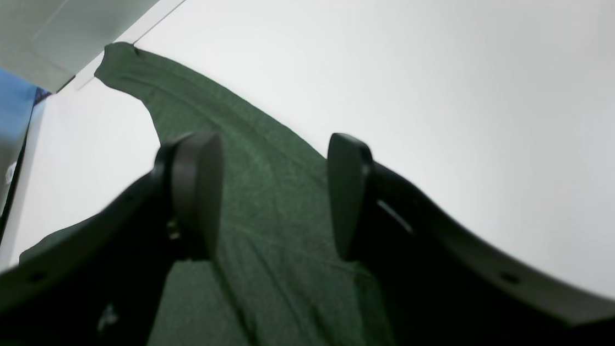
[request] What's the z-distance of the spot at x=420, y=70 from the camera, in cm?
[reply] 24.7cm
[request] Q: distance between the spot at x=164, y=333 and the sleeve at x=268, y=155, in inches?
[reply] 7.7in
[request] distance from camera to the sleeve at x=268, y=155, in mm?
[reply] 286mm
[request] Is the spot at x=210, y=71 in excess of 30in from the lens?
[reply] No
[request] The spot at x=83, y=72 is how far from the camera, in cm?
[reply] 61.1cm
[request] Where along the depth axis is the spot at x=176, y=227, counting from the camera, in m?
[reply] 0.083m
